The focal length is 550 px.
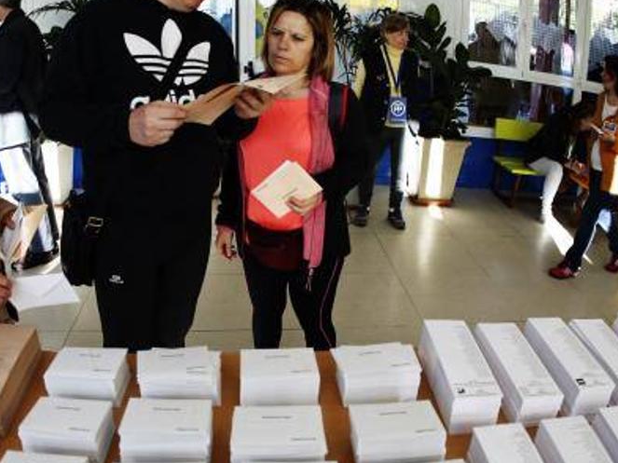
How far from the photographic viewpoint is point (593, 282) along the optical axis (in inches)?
173

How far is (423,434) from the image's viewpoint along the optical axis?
130 cm

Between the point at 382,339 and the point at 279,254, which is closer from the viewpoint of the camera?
the point at 279,254

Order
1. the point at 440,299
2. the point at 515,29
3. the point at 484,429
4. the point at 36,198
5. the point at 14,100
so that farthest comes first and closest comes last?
the point at 515,29
the point at 440,299
the point at 36,198
the point at 14,100
the point at 484,429

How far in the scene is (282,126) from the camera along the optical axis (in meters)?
2.11

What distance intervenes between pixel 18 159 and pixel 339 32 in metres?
3.39

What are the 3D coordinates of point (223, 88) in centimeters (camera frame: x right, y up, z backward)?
(-25, 40, -160)

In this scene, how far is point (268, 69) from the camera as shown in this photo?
207cm

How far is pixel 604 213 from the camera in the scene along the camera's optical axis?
15.6 feet

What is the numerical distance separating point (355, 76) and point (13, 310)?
4.21 m

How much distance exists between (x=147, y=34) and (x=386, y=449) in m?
1.40

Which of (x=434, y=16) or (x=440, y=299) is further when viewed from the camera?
(x=434, y=16)

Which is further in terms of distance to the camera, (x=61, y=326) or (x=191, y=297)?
(x=61, y=326)

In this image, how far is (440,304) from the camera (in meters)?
3.88

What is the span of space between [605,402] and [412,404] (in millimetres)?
576

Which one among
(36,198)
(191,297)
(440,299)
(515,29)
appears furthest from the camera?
(515,29)

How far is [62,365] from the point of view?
1.40m

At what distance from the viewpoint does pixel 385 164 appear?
6.14 meters

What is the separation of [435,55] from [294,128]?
11.7ft

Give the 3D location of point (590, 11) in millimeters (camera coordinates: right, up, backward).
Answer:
(1855, 1450, -4114)

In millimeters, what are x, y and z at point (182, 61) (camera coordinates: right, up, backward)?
(-417, 538, -1800)

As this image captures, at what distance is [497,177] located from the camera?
6113mm

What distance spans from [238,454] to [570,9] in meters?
4.16
